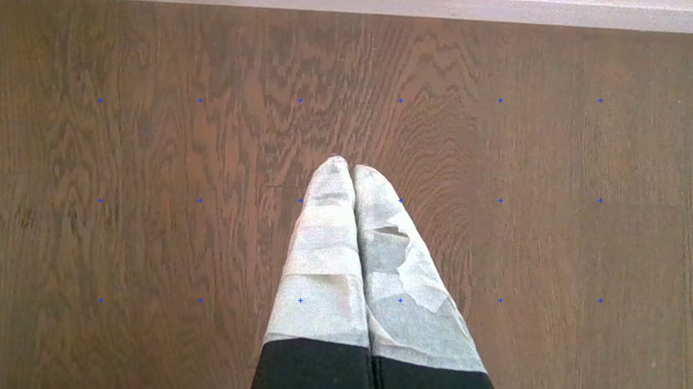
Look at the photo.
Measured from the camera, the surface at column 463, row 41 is 61 cm away.
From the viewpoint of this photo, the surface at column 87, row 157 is 56 cm away.
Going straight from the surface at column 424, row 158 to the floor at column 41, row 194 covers 45 cm.
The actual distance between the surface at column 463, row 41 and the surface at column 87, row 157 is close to 47 cm.
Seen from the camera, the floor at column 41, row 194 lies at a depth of 55 cm.
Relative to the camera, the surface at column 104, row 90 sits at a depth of 56 cm.
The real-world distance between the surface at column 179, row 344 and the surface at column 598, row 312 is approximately 50 cm.
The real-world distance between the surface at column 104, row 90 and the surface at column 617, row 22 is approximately 62 cm.
